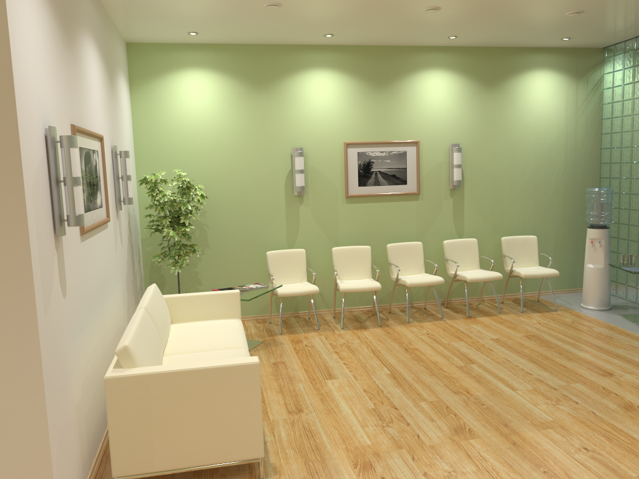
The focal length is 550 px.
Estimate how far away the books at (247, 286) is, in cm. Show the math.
Opposite edges: (231, 287), (267, 285)
Physical span ≈ 38.7 cm
Apparent span = √((267 − 231)² + (287 − 285)²) = 36 px
Distance from the camera = focal length × physical span / apparent span = 550 × 38.7 / 36 = 591.2 cm
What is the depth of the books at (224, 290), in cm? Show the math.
Opposite edges: (211, 289), (242, 291)
Physical span ≈ 31.9 cm
Apparent span = √((242 − 211)² + (291 − 289)²) = 31 px
Distance from the camera = focal length × physical span / apparent span = 550 × 31.9 / 31 = 566.0 cm
